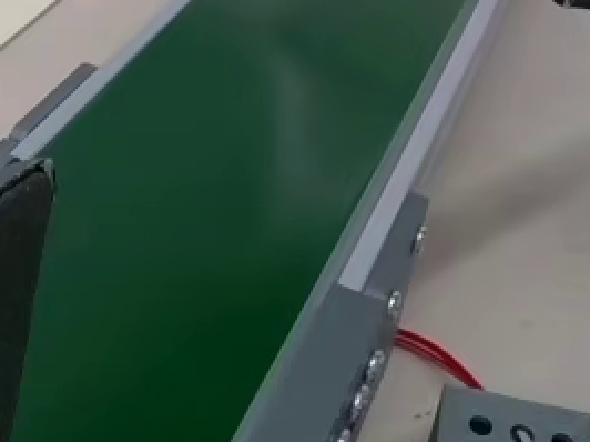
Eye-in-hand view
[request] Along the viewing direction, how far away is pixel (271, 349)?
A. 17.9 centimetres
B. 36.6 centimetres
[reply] A
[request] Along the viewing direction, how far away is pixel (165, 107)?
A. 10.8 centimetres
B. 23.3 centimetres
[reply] B
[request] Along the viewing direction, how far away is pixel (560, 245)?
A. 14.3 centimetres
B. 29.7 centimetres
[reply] B
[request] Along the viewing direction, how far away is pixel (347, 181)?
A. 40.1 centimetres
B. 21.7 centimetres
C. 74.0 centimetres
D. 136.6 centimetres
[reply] B
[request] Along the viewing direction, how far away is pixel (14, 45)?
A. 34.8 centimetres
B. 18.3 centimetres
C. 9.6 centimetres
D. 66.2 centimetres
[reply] A
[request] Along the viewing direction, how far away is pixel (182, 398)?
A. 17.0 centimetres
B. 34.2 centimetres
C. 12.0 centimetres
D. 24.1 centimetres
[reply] A
